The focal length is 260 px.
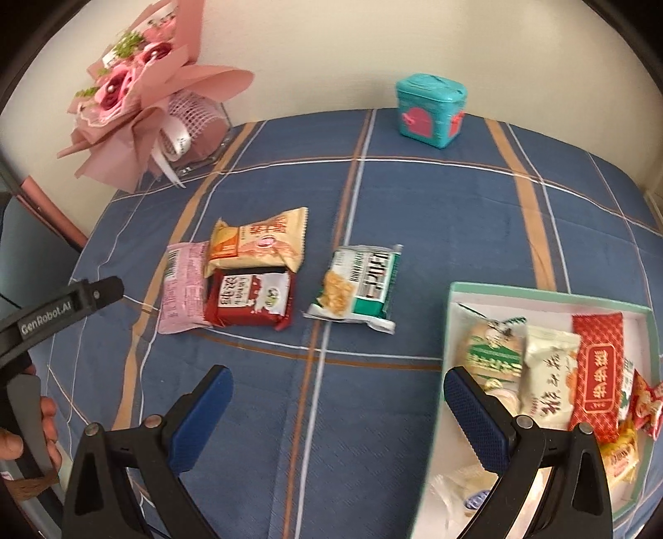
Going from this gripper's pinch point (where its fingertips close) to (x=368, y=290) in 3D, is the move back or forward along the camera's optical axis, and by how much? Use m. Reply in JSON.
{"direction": "forward", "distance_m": 0.055}

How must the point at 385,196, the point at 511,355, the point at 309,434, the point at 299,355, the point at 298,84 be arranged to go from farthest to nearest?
1. the point at 298,84
2. the point at 385,196
3. the point at 299,355
4. the point at 309,434
5. the point at 511,355

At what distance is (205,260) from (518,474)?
0.273m

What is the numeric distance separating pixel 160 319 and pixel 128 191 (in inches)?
8.76

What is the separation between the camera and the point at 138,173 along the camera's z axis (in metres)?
0.259

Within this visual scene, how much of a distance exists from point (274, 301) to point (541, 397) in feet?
0.728

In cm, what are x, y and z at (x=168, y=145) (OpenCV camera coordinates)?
(-21.7, -18.9, 23.5)

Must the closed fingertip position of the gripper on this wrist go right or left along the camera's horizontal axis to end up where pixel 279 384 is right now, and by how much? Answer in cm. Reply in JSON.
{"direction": "left", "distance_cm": 4.6}

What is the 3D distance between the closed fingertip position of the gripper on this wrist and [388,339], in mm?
74

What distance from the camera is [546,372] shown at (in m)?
0.135

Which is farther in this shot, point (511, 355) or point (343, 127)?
point (343, 127)

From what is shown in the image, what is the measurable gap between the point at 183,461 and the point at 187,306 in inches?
7.09

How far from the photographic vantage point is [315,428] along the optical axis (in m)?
0.171

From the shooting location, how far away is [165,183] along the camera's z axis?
36.9cm

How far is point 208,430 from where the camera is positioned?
75mm

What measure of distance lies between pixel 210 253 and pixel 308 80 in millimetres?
334

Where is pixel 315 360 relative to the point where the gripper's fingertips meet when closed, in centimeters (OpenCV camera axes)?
(-1.7, 1.7, 6.5)

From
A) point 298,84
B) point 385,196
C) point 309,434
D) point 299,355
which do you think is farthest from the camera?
point 298,84

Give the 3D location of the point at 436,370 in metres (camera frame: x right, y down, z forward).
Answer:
(0.076, 0.059, 0.175)

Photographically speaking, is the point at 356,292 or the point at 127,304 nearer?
the point at 356,292

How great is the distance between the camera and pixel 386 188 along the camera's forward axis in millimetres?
253

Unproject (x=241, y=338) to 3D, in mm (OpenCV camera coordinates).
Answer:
(-83, 41, 213)

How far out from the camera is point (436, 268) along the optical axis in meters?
0.208

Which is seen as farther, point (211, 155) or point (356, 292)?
point (211, 155)

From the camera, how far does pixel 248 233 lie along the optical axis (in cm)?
21.8

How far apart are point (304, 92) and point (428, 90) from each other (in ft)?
0.748

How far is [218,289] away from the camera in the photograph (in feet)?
0.707
